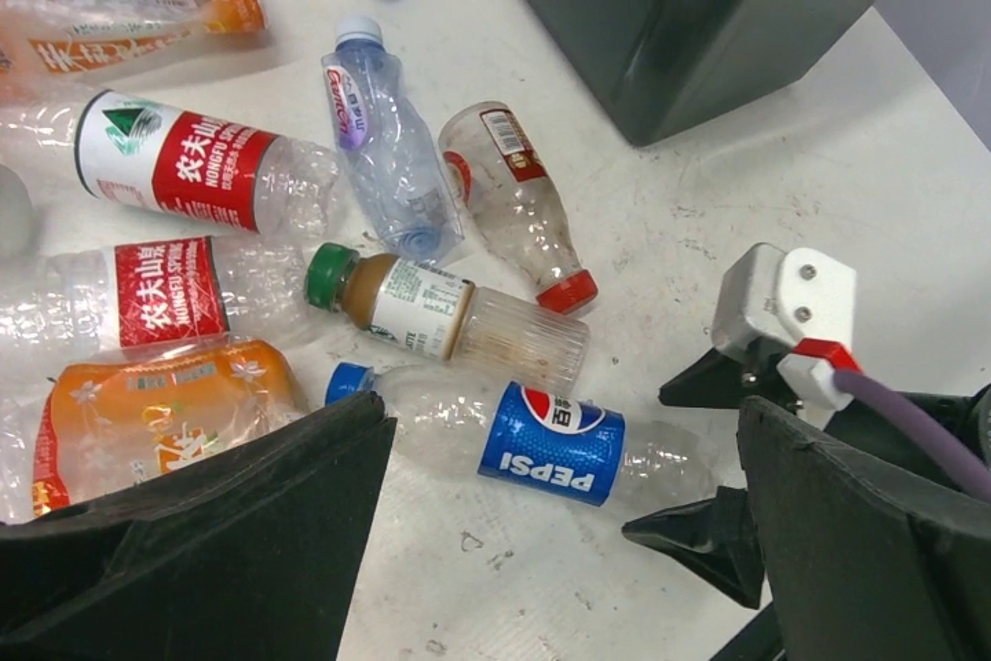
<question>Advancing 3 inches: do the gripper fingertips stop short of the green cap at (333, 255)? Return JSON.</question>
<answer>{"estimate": true}</answer>
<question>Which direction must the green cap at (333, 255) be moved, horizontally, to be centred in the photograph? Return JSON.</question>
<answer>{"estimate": "right"}</answer>
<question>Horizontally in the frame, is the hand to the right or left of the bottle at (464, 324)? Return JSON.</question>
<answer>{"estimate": "right"}</answer>
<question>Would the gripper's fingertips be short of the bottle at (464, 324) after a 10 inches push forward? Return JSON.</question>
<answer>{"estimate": false}</answer>
